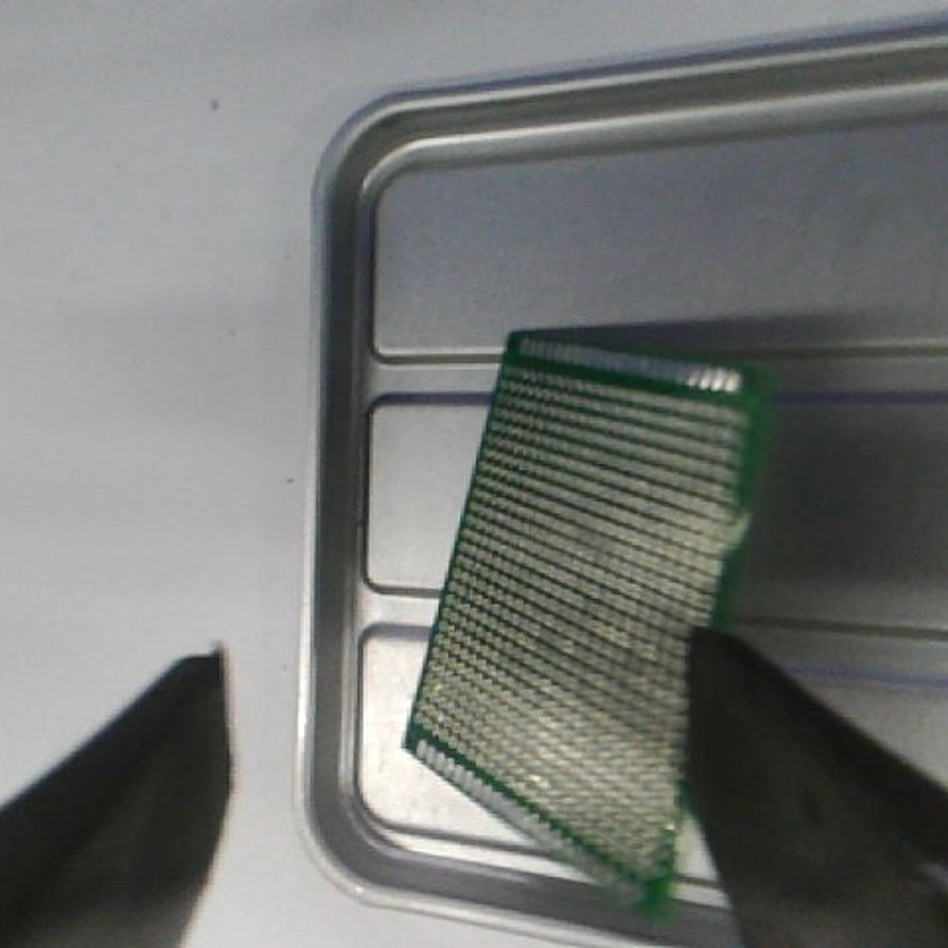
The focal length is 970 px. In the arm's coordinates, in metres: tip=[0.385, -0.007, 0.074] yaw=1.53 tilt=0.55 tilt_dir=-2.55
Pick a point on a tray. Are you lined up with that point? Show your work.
Tray: at (846, 216)
Going straight down, the gripper lands at: (552, 667)
Error right in the image ≈ 0.047 m
Error up in the image ≈ 0.073 m
Image right, in the arm's axes = (cos(yaw), sin(yaw)) = (cos(1.53), sin(1.53)) = (0.041, 0.999)
Image up, in the arm's axes = (-sin(yaw), cos(yaw)) = (-0.999, 0.041)
Move = error right * image right + error up * image up = 0.047 * (0.041, 0.999) + 0.073 * (-0.999, 0.041) = (-0.071, 0.050) m
Goal = tip + move = (0.385, -0.007) + (-0.071, 0.050) = (0.314, 0.043) m
Distance to move = sqrt((-0.071)^2 + 0.050^2) = 0.087 m
Lined up (within 0.02 m)? 0.087 >= 0.02, so no
